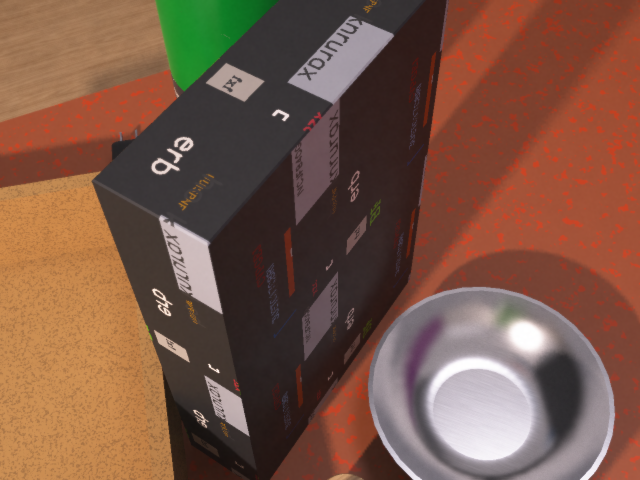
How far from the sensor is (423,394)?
0.56 metres

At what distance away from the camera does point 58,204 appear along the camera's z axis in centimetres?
58.2

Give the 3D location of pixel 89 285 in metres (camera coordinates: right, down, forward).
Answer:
(-0.170, 0.034, 0.612)

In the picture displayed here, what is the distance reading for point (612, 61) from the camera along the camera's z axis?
0.74 meters

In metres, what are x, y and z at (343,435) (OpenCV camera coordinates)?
(0.015, 0.129, 0.546)

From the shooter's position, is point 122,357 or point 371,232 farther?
point 122,357

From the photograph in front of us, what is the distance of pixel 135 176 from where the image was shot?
1.047ft

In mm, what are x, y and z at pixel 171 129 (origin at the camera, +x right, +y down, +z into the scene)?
(-60, -44, 333)

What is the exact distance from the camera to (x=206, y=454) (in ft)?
1.76

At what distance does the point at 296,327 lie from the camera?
0.43m

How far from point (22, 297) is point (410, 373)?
0.941 feet

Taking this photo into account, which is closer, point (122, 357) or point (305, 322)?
point (305, 322)

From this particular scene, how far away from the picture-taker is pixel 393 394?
1.780 ft

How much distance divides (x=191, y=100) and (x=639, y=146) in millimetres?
469

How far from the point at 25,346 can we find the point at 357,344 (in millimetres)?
234

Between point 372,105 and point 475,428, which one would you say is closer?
point 372,105

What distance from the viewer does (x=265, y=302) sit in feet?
1.24

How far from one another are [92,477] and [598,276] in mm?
382

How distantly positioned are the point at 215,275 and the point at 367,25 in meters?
0.13

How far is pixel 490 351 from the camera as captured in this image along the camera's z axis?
1.878ft

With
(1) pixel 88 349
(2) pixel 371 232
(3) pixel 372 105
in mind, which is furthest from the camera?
(1) pixel 88 349

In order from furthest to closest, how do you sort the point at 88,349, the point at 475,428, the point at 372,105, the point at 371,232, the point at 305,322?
the point at 88,349 → the point at 475,428 → the point at 371,232 → the point at 305,322 → the point at 372,105

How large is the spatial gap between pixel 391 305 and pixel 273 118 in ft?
0.95
